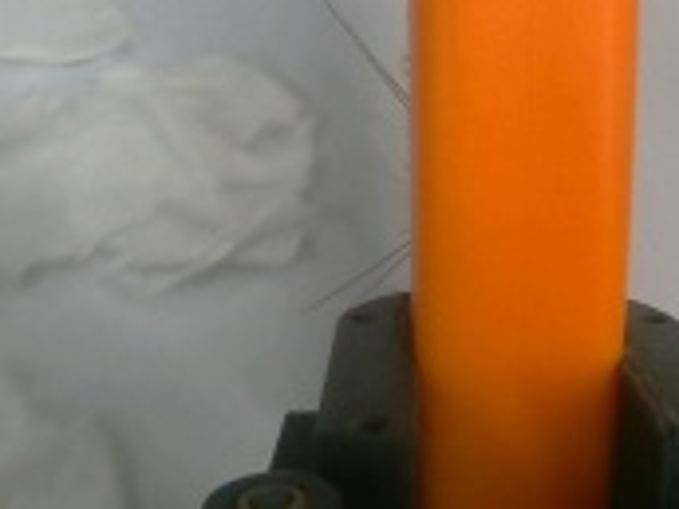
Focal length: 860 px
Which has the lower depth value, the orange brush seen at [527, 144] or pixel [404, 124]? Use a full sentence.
Out of the orange brush seen at [527, 144] and pixel [404, 124], closest to the camera is the orange brush seen at [527, 144].
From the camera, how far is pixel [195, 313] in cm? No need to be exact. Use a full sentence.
The distance from the camera to pixel [195, 313] is 18 cm.
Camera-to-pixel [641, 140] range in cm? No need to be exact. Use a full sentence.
From the viewpoint of this photo, pixel [641, 140] is 19 cm away.
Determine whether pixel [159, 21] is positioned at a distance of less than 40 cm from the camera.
Yes
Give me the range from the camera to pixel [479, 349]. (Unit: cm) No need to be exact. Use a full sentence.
In this image, the depth of pixel [479, 349] is roughly 9 cm.
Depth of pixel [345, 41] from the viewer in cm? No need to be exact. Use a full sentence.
The range from the camera to pixel [345, 41] is 19 cm.
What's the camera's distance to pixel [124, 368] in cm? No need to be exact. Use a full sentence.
The distance between the camera and pixel [124, 368] comes out to 17 cm.
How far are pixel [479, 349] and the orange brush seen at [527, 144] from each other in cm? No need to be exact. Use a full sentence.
The direct distance between pixel [479, 349] and the orange brush seen at [527, 144] works out to 2 cm.
